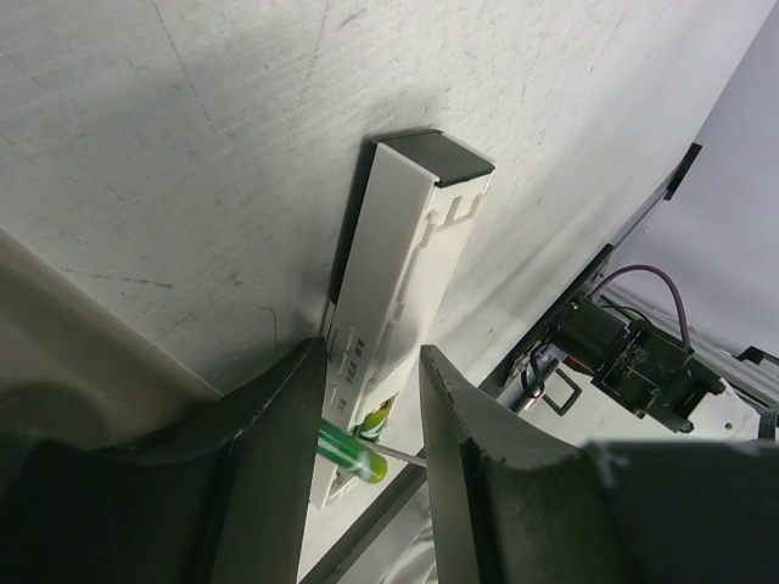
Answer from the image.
Is the remote @ (408, 232) on the gripper's right or left side? right
